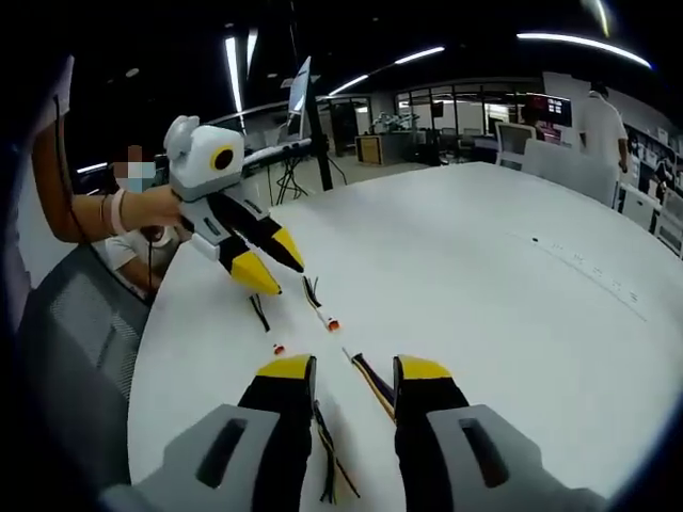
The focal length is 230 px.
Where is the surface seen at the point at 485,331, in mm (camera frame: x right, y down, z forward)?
(123, 65, 168)

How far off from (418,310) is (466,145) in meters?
4.940

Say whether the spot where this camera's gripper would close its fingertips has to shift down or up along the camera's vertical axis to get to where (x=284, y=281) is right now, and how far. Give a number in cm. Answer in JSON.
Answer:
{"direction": "up", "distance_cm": 2.7}

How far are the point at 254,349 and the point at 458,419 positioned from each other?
189 mm

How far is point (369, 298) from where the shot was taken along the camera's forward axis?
0.762ft

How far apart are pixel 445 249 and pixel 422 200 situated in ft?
0.698

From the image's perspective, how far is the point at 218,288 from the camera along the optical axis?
0.285 m

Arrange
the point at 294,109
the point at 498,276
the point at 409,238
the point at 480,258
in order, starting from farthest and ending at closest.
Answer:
the point at 294,109, the point at 409,238, the point at 480,258, the point at 498,276

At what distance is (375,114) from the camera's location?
5243 millimetres

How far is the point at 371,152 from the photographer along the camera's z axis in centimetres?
450.8

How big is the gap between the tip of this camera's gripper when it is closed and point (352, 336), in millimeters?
67

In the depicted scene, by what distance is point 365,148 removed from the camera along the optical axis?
15.107 feet

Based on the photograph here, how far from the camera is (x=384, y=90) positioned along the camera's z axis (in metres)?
4.905

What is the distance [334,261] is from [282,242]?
0.097 meters

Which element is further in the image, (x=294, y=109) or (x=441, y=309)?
(x=294, y=109)

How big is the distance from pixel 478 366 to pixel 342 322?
0.130 metres

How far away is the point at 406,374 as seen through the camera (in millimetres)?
89

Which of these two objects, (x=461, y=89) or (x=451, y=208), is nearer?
(x=451, y=208)

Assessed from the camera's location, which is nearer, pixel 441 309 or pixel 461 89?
pixel 441 309

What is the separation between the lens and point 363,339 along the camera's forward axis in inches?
7.40

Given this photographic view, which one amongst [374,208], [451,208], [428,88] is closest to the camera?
[451,208]

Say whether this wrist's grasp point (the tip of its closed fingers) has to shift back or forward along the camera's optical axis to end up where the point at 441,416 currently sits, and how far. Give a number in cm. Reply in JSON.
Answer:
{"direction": "back", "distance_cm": 7.2}

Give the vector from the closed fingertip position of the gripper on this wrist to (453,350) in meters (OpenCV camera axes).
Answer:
(0.076, 0.020, 0.033)

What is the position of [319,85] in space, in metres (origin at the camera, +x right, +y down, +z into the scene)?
(-0.726, -4.443, 4.483)

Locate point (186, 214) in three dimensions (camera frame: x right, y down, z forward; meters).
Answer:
(-0.161, -0.044, 0.179)

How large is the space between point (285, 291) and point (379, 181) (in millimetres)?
494

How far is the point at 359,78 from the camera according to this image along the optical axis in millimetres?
4283
